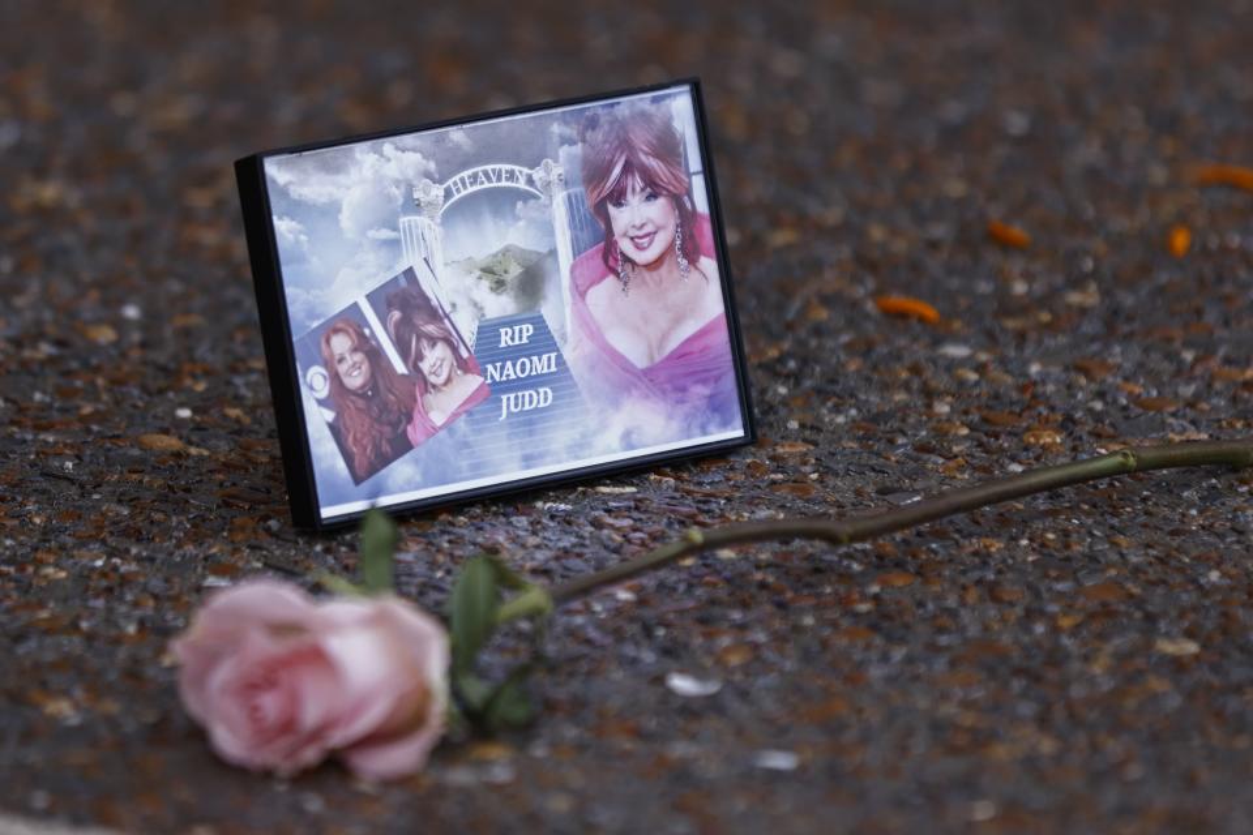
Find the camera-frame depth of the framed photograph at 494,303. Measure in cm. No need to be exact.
98 cm
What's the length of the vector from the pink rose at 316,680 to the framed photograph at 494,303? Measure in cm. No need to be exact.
21 cm
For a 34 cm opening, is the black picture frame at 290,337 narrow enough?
Yes
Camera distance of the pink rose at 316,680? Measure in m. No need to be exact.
0.81 m
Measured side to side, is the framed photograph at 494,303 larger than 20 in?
No
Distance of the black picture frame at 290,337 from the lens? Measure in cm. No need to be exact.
95 cm
